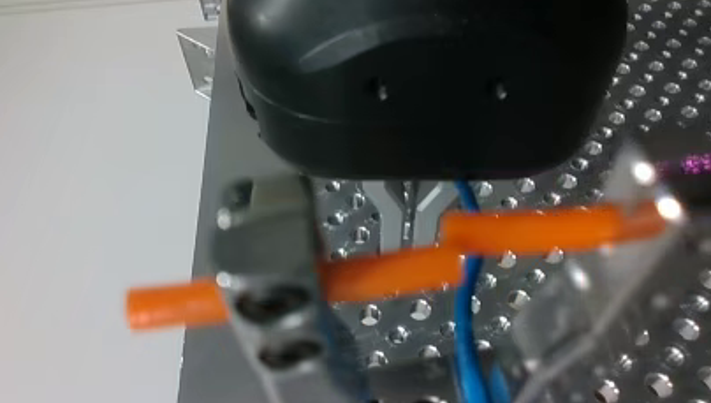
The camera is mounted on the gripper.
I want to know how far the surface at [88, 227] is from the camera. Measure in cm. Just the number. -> 30.1
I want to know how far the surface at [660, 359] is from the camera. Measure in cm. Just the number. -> 19.4
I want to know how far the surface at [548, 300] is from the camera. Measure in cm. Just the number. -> 21.2
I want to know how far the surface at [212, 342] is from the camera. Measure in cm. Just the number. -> 20.5
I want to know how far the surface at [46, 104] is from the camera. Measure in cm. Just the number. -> 36.5
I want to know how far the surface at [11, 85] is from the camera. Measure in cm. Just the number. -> 37.7
